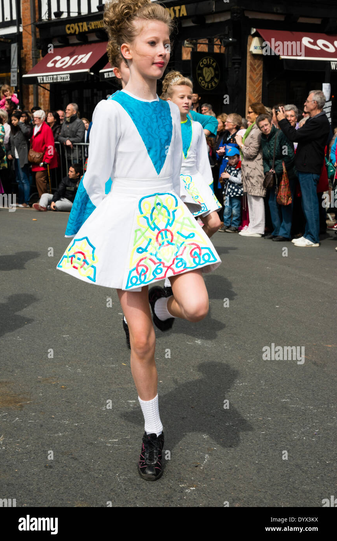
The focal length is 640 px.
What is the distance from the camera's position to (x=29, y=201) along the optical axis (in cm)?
1520

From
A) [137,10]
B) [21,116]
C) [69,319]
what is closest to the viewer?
[137,10]

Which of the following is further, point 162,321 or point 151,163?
point 162,321

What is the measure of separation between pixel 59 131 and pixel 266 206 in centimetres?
614

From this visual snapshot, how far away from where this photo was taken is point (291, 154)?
999cm

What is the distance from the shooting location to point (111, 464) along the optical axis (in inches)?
125

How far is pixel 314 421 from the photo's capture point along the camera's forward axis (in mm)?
3711

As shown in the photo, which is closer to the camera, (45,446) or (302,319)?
(45,446)

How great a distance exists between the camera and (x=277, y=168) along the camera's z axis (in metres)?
10.1

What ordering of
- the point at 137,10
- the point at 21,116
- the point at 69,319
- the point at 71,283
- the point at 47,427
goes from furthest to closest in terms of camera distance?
the point at 21,116 → the point at 71,283 → the point at 69,319 → the point at 47,427 → the point at 137,10

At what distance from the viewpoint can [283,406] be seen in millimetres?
3928

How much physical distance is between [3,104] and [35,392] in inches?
560

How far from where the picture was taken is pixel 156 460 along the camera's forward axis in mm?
3098

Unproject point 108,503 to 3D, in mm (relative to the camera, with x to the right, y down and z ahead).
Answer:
(-267, 1038, 2849)

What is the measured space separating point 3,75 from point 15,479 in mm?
23684

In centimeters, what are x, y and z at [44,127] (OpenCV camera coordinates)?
(-273, -315, 1408)

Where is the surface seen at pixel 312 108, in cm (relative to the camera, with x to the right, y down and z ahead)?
(216, -242, 954)

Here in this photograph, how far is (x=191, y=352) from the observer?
4910mm

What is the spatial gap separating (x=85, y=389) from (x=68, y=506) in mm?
1364

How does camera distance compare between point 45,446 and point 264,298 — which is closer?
point 45,446

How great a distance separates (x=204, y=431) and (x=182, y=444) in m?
0.20

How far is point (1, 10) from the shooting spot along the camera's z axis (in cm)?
2362
